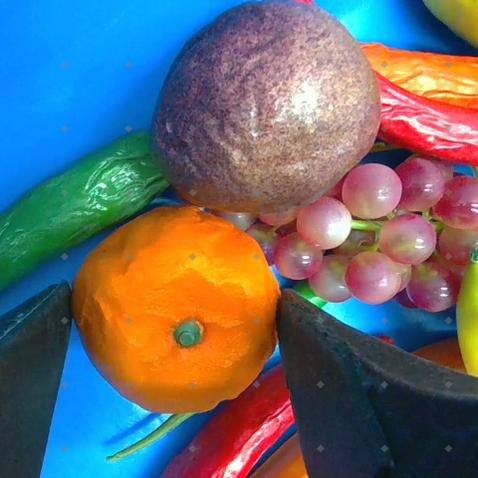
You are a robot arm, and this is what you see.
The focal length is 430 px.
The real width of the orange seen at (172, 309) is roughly 6.1 cm.
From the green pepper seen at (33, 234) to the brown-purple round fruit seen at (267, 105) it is 9.2 cm.
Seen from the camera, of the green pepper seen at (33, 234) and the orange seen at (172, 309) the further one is the green pepper.
